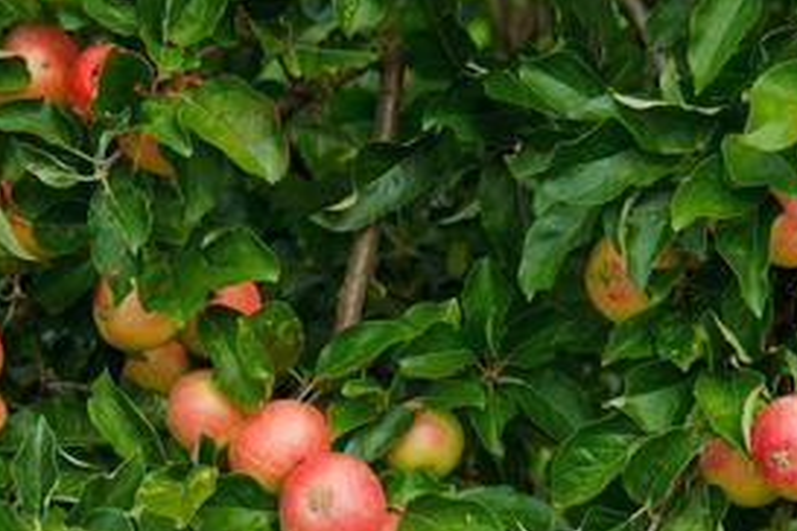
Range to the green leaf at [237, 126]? About 186 cm.
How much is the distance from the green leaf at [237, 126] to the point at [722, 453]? About 32 cm.
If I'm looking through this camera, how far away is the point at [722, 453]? About 185 cm.
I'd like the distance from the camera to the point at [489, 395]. About 193 cm.
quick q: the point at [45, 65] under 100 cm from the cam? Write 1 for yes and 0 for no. 0
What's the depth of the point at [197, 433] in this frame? About 189 cm.
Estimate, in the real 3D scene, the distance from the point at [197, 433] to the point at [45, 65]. About 23 cm.
